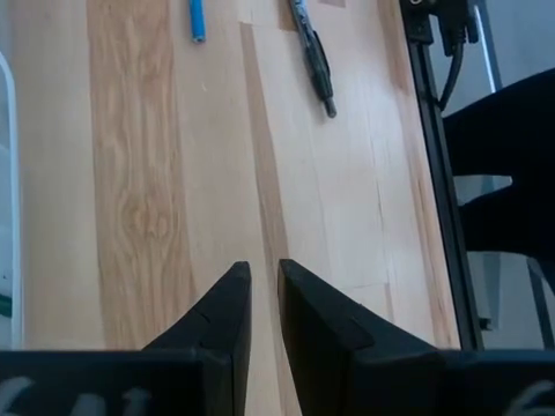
If the end effector should aim straight at the blue pencil @ (202, 30), what in-plane move is needed in cm? Answer in a sentence.
Answer:
Translate 2.6 cm to the left and 8.1 cm up.
Question for the scene: gripper goes 6 cm ahead in its facing direction — is the blue pencil @ (202, 30) still beyond it? Yes or no?
Answer:
yes
